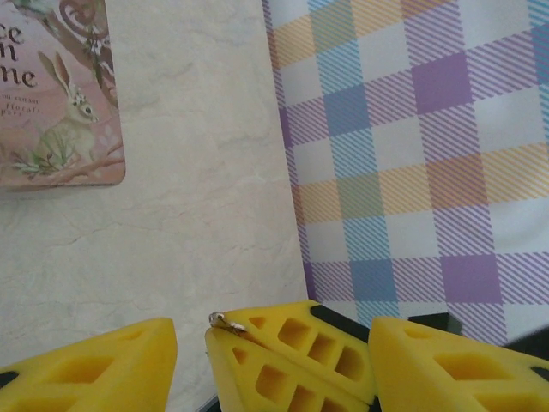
State how much farther from the camera the spot at (424, 282) is than the spot at (48, 185). -> ~413 mm
State how much farther from the camera the spot at (437, 153) is than the spot at (274, 311). -> ~473 mm
Between the spot at (376, 255) and the spot at (437, 153), how far is it? -> ~228 mm
Range to the spot at (374, 127)? -> ~659 mm
Compute the depth of the spot at (376, 255) in camera coordinates. -> ~683 mm
How far away does the spot at (431, 241) sit from the point where this was shot? -> ~629 mm
